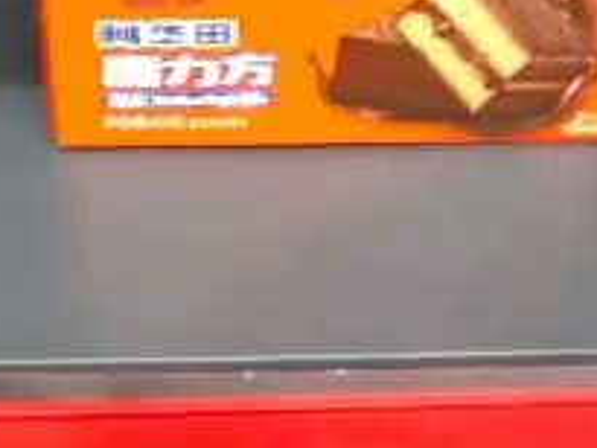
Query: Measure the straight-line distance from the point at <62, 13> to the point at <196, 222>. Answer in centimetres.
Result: 6.9 centimeters
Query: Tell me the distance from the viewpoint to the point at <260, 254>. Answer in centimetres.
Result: 26.2 centimeters
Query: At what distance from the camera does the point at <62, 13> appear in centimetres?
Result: 25.9 centimeters
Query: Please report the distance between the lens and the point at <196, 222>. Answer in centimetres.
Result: 27.0 centimeters
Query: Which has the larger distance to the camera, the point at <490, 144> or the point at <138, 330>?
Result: The point at <490, 144>
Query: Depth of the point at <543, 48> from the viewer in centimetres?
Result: 28.5 centimeters
